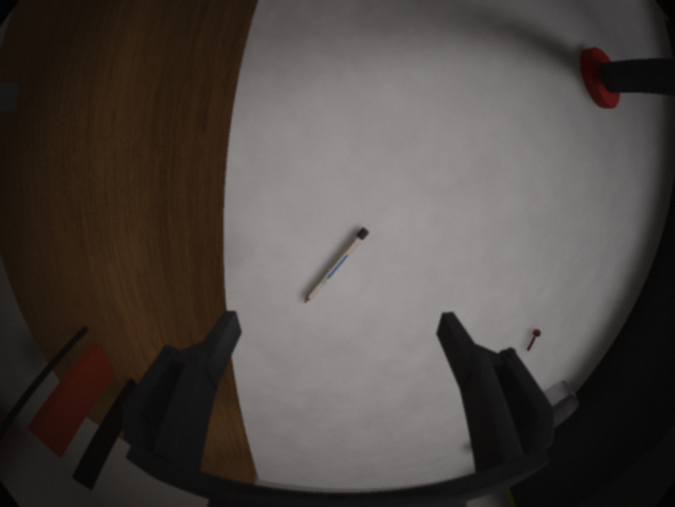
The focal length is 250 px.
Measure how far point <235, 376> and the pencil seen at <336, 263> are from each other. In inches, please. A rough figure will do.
10
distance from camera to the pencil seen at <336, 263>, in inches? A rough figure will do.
10
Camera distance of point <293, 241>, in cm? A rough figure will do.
25
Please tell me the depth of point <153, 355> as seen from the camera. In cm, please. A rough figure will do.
136
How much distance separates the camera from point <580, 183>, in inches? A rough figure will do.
8
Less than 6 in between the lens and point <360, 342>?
no
